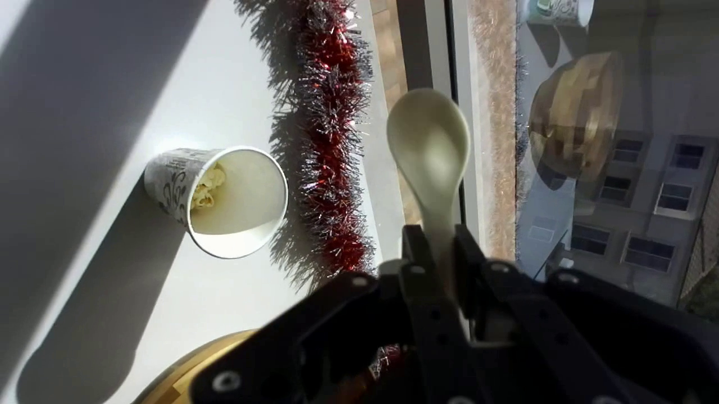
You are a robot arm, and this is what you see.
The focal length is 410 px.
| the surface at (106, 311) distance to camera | 368 mm |
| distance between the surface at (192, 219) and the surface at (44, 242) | 110 mm |
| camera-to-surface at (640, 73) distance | 1016 mm |
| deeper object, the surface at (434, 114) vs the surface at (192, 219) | The surface at (192, 219) |
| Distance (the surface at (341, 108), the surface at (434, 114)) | 341 mm |
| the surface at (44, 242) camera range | 324 mm |
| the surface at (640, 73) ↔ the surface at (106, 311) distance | 1195 mm |
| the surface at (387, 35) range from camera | 574 mm |
